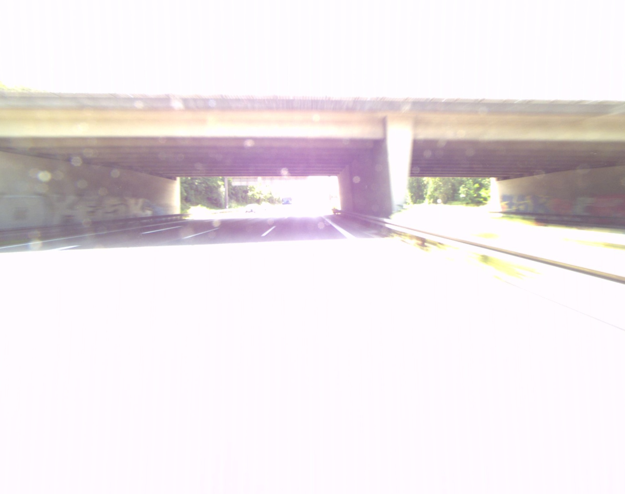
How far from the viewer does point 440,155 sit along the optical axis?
883 inches

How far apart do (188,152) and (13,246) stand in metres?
10.3

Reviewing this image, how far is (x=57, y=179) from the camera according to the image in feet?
67.0

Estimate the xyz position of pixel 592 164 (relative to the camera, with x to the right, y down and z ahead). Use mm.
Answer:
(24990, -7458, 29112)

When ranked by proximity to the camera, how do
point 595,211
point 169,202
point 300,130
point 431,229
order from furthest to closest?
point 169,202 > point 595,211 > point 300,130 > point 431,229

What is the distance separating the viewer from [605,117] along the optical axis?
15964 millimetres

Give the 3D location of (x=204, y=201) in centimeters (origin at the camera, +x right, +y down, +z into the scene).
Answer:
(-2019, -861, 5966)

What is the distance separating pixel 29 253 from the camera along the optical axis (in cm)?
1244

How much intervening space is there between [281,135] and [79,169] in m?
16.6

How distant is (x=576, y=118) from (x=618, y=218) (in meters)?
14.3

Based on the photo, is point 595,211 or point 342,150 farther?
point 595,211

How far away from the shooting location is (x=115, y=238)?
17318 millimetres

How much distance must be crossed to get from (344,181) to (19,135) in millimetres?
26872

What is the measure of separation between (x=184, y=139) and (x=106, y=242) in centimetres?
623

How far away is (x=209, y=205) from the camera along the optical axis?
197 feet

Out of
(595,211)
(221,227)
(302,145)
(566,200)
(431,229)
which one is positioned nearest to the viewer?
(431,229)

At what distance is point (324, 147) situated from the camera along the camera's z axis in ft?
61.5

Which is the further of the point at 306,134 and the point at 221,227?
the point at 221,227

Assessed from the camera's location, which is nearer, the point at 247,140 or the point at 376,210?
the point at 247,140

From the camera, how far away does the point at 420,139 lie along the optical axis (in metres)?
16.4

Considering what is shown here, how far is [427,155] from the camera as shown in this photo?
22.1 metres

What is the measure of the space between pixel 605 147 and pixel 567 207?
14.2 m

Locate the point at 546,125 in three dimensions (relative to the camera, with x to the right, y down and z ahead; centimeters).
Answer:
(1237, -643, 1686)
